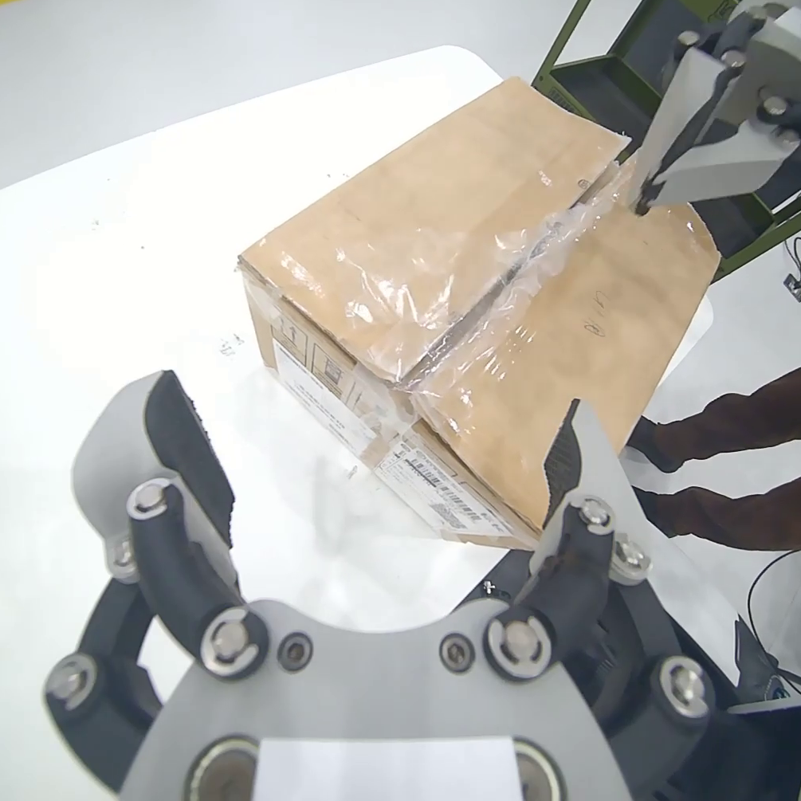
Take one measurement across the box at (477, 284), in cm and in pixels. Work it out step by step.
Physical span ≈ 23.8 cm
Edges: (360, 173), (629, 429)
Apparent span = √((629 - 360)² + (429 - 173)²) = 371 px
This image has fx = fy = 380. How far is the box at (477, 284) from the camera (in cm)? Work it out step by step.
Distance = focal length · physical span / apparent span = 380 · 23.8 / 371 = 24.4 cm
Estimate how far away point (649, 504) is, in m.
0.979
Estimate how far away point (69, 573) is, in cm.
28.0
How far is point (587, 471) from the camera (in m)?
0.095
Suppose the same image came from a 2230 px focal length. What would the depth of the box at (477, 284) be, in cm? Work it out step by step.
Distance = focal length · physical span / apparent span = 2230 · 23.8 / 371 = 143.1 cm
